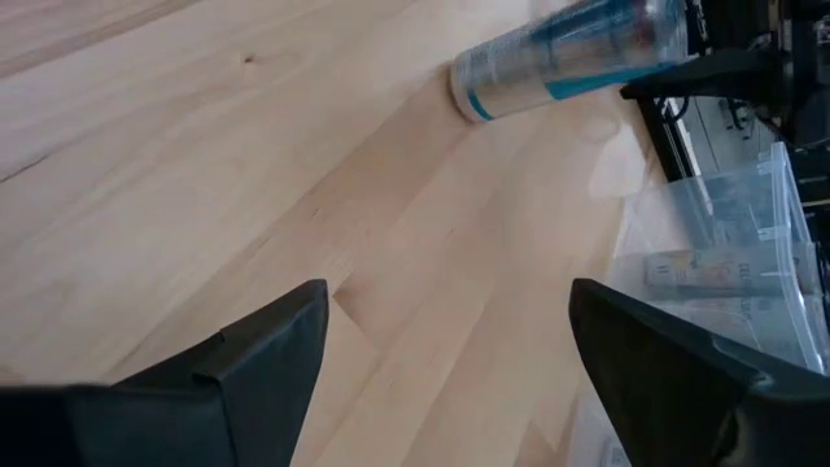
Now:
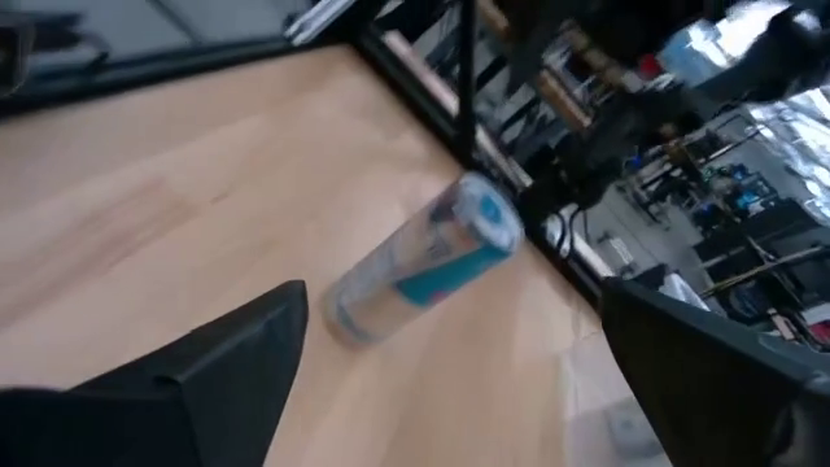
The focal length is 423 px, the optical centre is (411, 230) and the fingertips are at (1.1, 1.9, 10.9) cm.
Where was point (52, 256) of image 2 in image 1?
out of view
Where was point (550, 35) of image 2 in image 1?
out of view
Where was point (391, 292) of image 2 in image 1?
[532, 70]
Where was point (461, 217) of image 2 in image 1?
[648, 7]
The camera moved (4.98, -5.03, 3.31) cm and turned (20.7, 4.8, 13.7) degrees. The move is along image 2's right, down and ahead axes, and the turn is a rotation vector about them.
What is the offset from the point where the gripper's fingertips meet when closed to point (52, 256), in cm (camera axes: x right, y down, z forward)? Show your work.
In image 1: out of view, so can't triangulate
Depth by eye: about 20.0 cm
Right of the camera: about -17.2 cm
Down from the camera: about 1.2 cm
From the fingertips = (right, down, depth) - fingertips = (-17.2, 1.2, 20.0) - (1.1, 1.9, 10.9) = (-18.3, -0.7, 9.1) cm
Would closing now pinch that exact spot? no
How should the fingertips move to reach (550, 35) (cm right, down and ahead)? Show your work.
In image 1: out of view, so can't triangulate
Depth by eye: about 29.7 cm
Right of the camera = (x - centre x) * depth / focal length = (550 - 411) * 29.7 / 423 = 9.8 cm
Down from the camera = (y - centre y) * depth / focal length = (35 - 230) * 29.7 / 423 = -13.7 cm
From the fingertips = (right, down, depth) - fingertips = (9.8, -13.7, 29.7) - (1.1, 1.9, 10.9) = (8.7, -15.6, 18.8) cm
Would closing now pinch that exact spot? no
